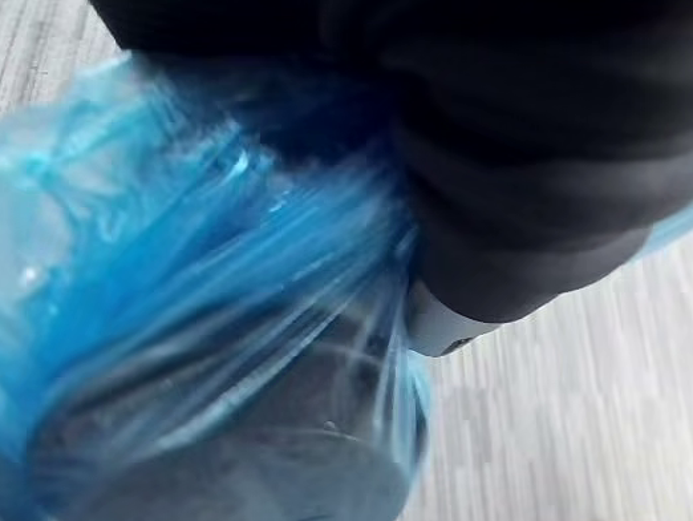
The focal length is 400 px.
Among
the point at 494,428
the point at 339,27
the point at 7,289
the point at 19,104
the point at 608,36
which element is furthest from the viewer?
the point at 494,428

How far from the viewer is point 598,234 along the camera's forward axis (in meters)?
0.070

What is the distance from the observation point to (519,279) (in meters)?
0.083

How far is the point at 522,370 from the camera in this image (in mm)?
1015

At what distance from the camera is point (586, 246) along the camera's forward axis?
7.5cm

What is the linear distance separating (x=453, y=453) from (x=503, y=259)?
84.0 cm

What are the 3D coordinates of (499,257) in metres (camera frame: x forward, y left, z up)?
(0.081, -0.032, 0.001)

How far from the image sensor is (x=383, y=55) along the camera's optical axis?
0.068 meters

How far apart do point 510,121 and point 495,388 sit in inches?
38.82

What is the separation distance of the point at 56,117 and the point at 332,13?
100mm

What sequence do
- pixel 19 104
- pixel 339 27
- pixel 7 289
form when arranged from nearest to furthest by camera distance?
1. pixel 339 27
2. pixel 7 289
3. pixel 19 104

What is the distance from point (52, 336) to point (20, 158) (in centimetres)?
5.3

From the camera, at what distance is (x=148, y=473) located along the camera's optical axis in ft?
0.290

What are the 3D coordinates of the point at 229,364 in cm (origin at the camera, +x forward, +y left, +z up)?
(9.3, 2.7, -2.4)

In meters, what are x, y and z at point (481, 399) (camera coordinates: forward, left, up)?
(0.887, -0.310, -0.319)

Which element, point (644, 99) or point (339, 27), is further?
point (339, 27)

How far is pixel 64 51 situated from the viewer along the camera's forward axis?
1.929 feet

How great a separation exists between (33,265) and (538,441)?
1.141 metres

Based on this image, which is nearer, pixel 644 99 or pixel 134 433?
pixel 644 99

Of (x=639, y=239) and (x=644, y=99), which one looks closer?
(x=644, y=99)

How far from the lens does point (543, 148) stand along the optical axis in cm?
6.1

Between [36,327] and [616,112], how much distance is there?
0.471 feet

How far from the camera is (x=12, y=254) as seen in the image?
4.71 inches
